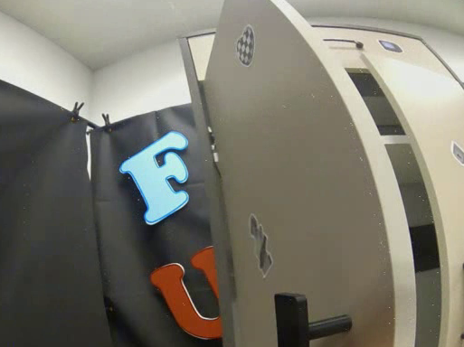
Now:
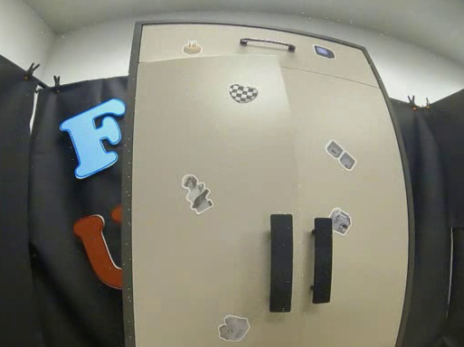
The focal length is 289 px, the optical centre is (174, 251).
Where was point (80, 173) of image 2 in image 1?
[150, 219]
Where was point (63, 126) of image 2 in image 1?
[123, 168]
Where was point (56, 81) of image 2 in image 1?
[106, 120]
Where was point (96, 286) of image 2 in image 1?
[181, 338]
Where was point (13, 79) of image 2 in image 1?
[58, 121]
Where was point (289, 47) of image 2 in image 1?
[357, 44]
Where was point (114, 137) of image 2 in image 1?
[181, 175]
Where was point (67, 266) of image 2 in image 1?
[150, 319]
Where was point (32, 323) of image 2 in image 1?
out of view
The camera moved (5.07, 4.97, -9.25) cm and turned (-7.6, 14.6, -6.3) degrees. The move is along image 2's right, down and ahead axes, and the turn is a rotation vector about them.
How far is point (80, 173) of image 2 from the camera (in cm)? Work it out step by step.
Match in image 1: (150, 219)
Lens distortion: too large to triangulate
Depth by eye ≈ 98.0 cm
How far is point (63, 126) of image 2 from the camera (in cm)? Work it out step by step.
Match in image 1: (123, 168)
Lens distortion: too large to triangulate
Depth by eye ≈ 97.5 cm
